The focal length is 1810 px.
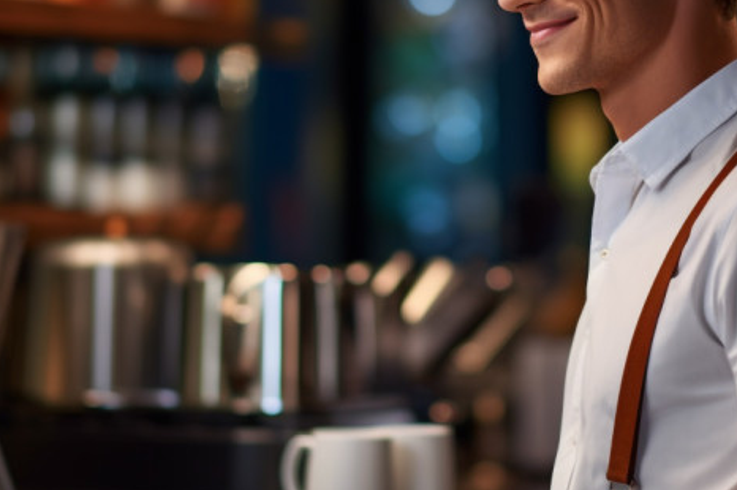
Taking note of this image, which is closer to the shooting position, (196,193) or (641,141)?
(641,141)

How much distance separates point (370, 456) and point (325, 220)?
17.4ft

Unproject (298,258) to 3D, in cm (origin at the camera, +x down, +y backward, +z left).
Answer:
(5, -730, 28)

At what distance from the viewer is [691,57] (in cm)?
162

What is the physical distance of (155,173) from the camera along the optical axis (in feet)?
12.0

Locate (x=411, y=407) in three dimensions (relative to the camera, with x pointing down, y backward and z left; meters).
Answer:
(0.25, -2.85, -0.07)

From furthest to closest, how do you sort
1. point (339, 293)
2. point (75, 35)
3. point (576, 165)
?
point (576, 165)
point (75, 35)
point (339, 293)

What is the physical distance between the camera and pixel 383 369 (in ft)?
9.76

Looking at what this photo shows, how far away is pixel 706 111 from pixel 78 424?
133 centimetres

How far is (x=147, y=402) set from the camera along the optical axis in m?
2.66

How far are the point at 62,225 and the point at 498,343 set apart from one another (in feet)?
2.72

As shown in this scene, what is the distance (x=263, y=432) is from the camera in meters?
2.51

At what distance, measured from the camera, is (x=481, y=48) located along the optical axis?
24.4ft

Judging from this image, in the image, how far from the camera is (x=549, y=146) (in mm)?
6499

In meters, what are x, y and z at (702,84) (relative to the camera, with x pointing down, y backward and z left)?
(-0.14, -1.61, -0.30)

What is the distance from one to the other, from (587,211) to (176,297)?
3.86 metres

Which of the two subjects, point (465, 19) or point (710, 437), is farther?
point (465, 19)

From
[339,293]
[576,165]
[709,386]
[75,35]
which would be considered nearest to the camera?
[709,386]

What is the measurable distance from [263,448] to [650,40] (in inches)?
41.2

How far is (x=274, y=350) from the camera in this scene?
8.79 ft

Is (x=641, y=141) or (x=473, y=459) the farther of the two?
(x=473, y=459)

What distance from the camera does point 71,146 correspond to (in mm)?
3509

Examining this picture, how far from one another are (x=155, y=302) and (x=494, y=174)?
4581mm
